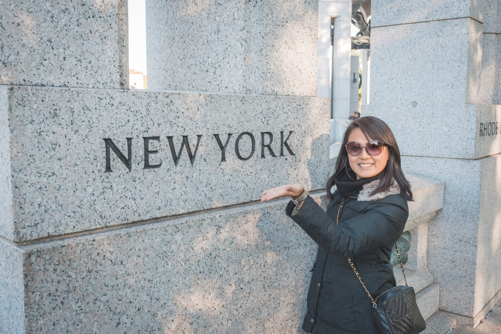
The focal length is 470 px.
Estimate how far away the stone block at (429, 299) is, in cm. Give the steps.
Edge pixels: (427, 286), (427, 318)
Real span ≈ 31.3 cm
Span in pixels = 318 − 286 = 32 px
Distance = focal length × real span ÷ span in pixels = 470 × 31.3 ÷ 32 = 459.7 cm
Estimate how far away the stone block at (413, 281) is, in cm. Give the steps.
Edge pixels: (394, 277), (433, 277)
Real span ≈ 37.5 cm
Span in pixels = 433 − 394 = 39 px
Distance = focal length × real span ÷ span in pixels = 470 × 37.5 ÷ 39 = 451.9 cm
